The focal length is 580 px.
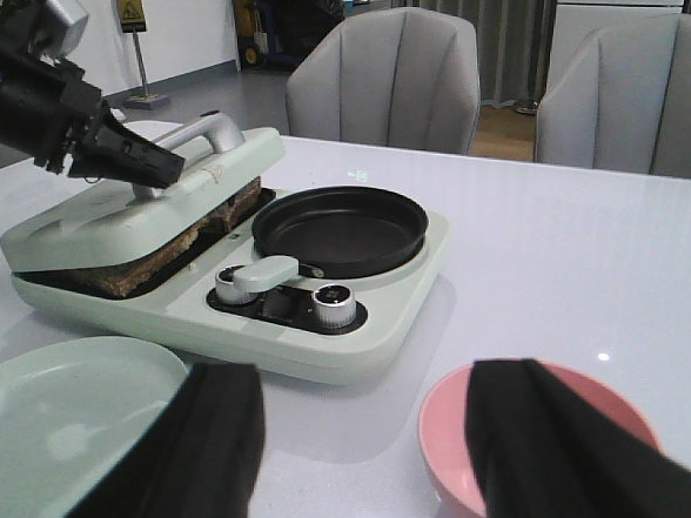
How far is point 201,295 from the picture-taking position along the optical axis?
18.46 inches

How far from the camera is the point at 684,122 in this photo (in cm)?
115.2

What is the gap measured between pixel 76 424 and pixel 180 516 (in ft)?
1.33

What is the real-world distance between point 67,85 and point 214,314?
0.611 ft

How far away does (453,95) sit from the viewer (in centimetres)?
125.2

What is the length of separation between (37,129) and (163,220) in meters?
0.11

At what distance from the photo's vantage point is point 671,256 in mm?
619

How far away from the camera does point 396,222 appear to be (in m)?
0.58

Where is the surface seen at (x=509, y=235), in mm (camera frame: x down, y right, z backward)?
(-27, 191, -670)

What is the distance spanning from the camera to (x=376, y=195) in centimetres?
59.4

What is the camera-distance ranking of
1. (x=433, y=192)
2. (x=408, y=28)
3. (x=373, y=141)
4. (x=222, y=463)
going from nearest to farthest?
(x=222, y=463) → (x=433, y=192) → (x=408, y=28) → (x=373, y=141)

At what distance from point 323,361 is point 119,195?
0.789ft

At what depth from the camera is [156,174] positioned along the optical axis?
0.42m

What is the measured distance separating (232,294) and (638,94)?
1061 mm

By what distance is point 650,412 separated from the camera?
0.42 metres

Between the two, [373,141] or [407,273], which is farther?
[373,141]

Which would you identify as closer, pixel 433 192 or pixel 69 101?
pixel 69 101

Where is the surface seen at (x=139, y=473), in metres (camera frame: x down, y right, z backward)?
(0.027, -0.026, -0.075)

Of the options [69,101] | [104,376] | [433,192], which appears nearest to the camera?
[69,101]

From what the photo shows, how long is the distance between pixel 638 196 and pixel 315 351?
1.830 ft

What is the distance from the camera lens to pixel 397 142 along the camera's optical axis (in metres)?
1.43

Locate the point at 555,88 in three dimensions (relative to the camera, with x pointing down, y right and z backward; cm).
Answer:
(-34.4, 42.4, -116.4)

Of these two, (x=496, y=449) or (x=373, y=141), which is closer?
(x=496, y=449)
